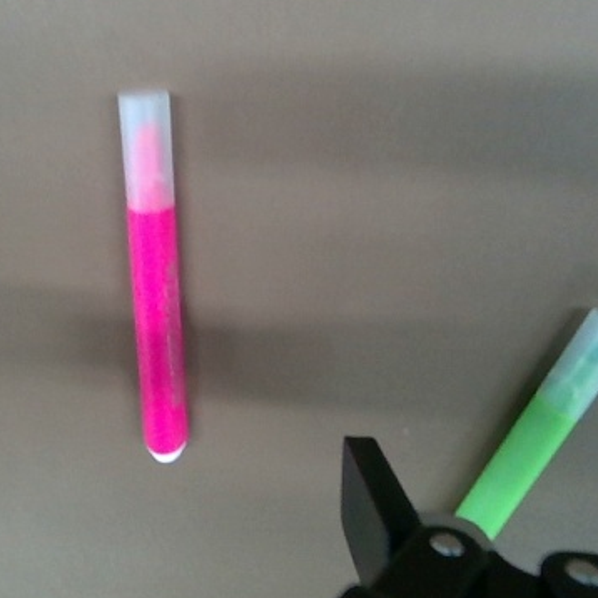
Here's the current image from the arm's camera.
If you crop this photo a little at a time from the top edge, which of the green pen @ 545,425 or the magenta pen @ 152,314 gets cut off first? The magenta pen.
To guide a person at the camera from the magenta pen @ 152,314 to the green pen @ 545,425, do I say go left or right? Right.
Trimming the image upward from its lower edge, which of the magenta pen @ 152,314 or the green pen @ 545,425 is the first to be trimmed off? The green pen.
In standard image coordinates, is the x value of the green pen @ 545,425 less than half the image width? No.
